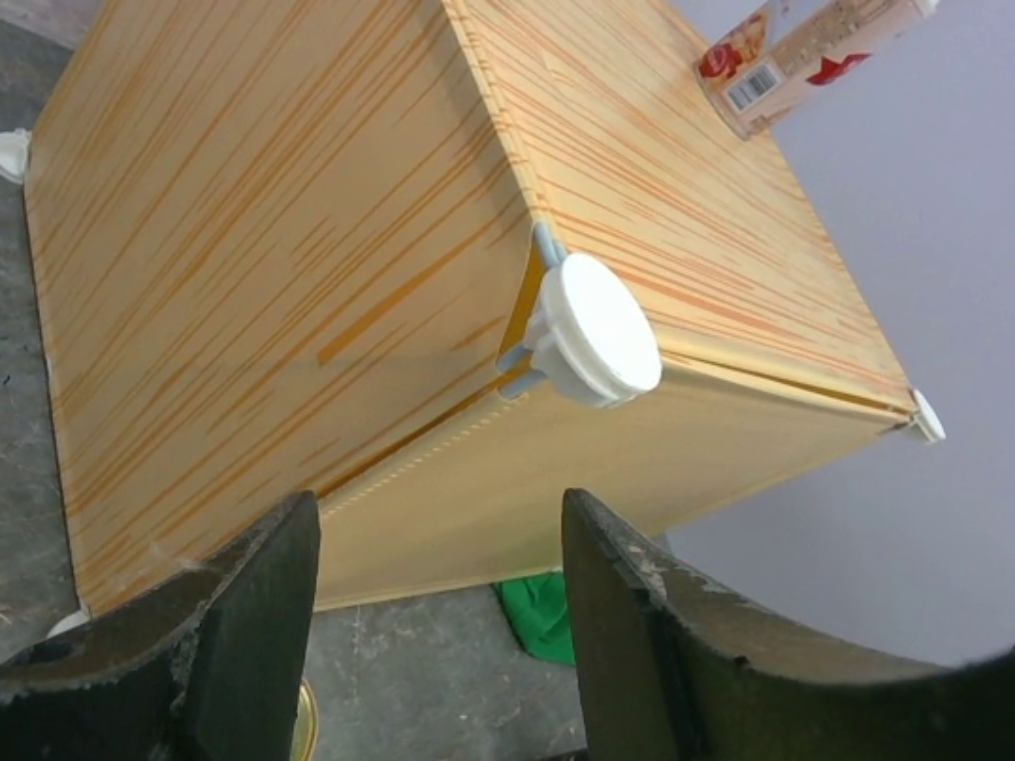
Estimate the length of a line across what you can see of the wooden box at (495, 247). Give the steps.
True span ≈ 49.7 cm
Edges: (39, 308), (811, 206)
Apparent span = √((811 − 39)² + (308 − 206)²) = 779 px
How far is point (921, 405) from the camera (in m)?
0.457
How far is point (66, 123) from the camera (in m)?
0.404
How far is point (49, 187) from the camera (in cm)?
41.5
